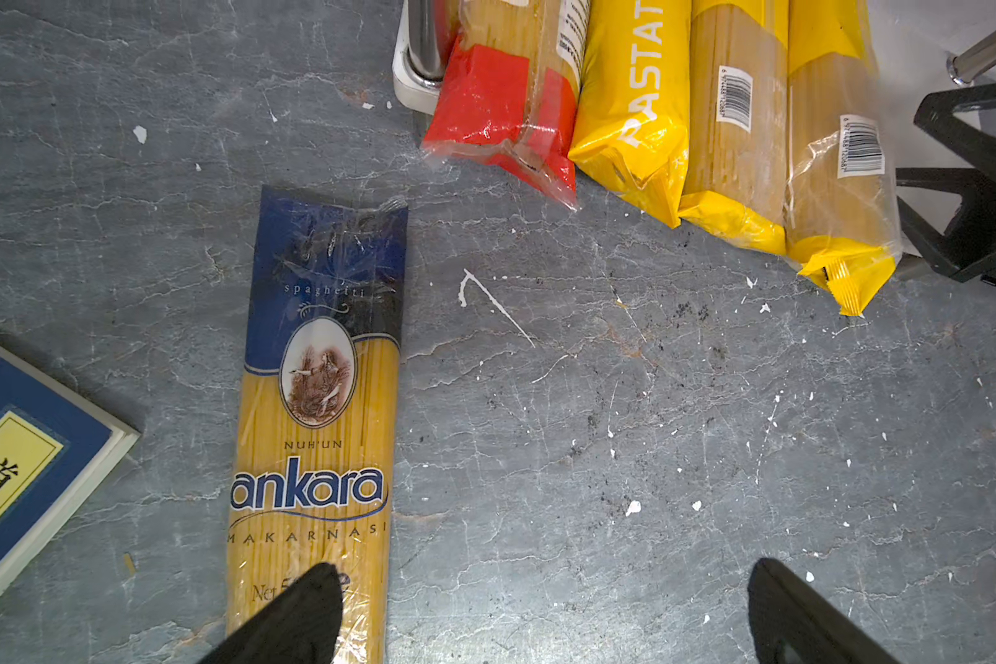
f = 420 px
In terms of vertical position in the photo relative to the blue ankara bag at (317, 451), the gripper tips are further down.
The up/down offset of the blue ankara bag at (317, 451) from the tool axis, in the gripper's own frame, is 5.3 centimeters down.
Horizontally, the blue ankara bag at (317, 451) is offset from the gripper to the left.
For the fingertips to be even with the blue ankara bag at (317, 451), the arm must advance 11.4 centimeters.
